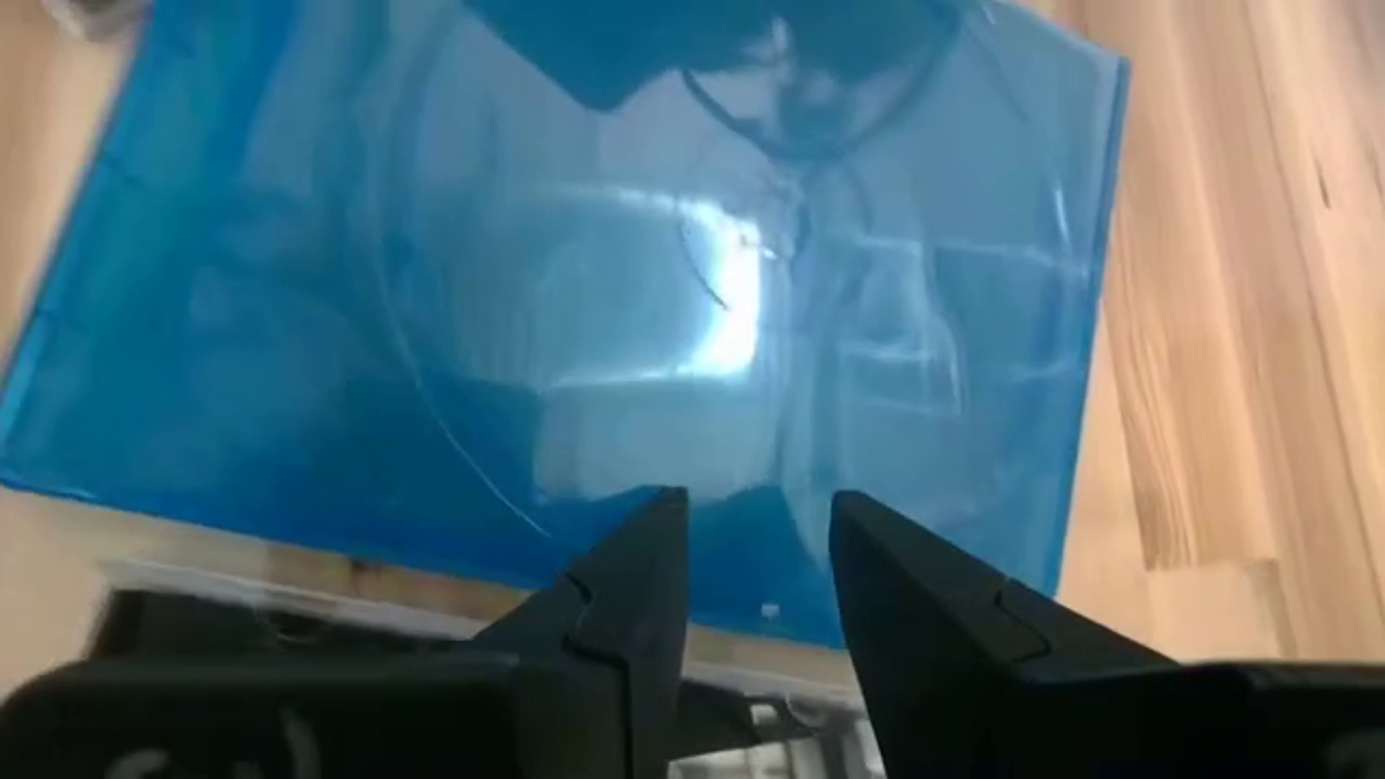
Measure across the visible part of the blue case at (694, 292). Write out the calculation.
Real size ≈ 19.6 cm
Opposite edges: (76, 204), (1090, 349)
Size in pixels = √((1090 - 76)² + (349 - 204)²) = 1024 px
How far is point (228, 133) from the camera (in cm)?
11.3
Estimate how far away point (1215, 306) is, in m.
0.184
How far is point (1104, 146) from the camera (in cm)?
18.0
